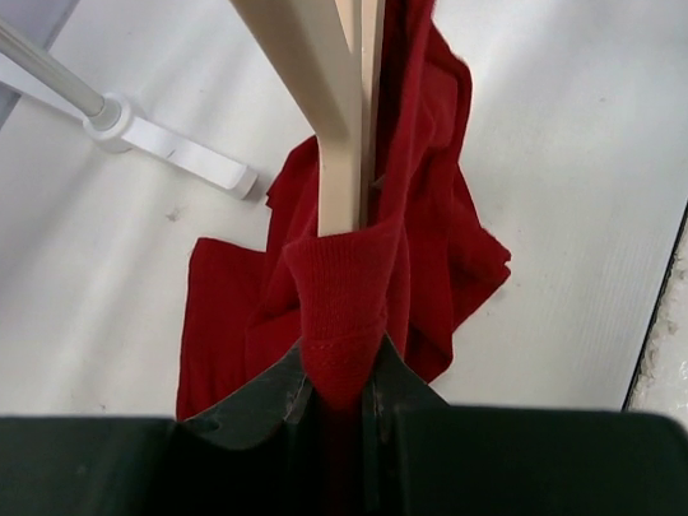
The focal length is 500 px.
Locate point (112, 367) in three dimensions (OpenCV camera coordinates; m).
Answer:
(-0.218, 0.104, 0.473)

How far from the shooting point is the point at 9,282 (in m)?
0.525

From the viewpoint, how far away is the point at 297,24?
6.7cm

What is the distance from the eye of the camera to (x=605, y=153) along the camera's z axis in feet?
1.431

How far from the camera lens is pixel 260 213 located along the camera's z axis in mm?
489

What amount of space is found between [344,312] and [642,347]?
1.265ft

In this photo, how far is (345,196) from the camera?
0.334 feet

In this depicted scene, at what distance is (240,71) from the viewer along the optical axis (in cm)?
54.3

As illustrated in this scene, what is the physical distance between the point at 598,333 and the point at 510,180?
15.2cm

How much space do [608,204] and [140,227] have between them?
1.456 ft

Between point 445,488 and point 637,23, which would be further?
point 637,23

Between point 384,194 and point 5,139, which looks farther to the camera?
point 5,139

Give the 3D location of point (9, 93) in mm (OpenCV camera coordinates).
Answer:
(-393, -193, 602)

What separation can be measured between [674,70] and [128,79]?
1.834ft

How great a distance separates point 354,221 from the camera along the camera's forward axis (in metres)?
0.104

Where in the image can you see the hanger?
[339,103]

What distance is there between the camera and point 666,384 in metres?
0.372

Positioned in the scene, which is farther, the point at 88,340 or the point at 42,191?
the point at 42,191
